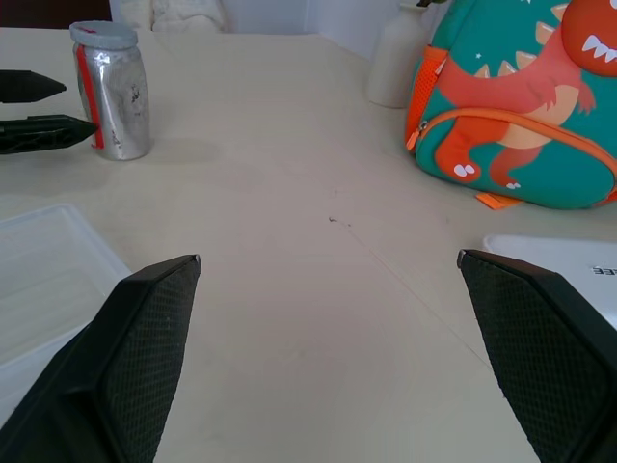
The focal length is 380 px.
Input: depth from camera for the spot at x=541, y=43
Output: 343 mm.
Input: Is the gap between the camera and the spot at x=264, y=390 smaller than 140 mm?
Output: No
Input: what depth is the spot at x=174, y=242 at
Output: Close to 283 mm.
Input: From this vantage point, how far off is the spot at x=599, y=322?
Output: I'd say 64 mm.
